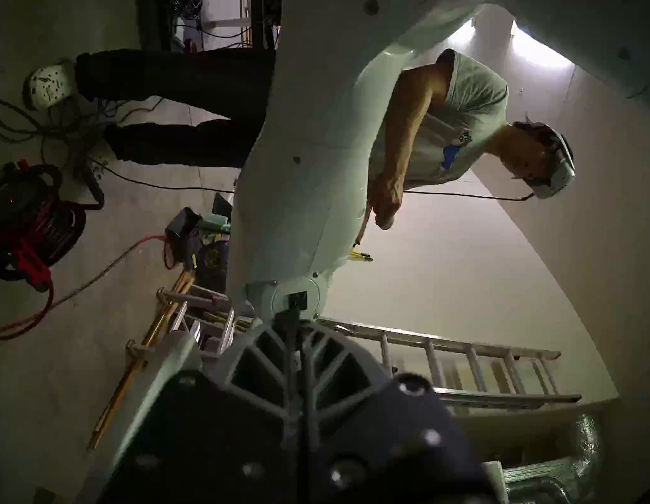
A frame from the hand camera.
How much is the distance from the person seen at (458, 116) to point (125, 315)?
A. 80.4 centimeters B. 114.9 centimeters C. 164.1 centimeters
C
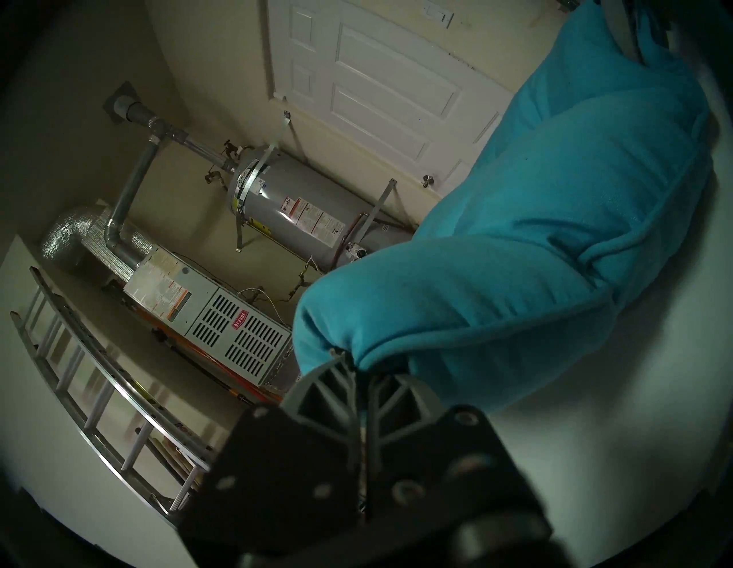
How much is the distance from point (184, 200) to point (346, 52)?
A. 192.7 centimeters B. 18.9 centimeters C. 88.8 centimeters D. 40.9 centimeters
A
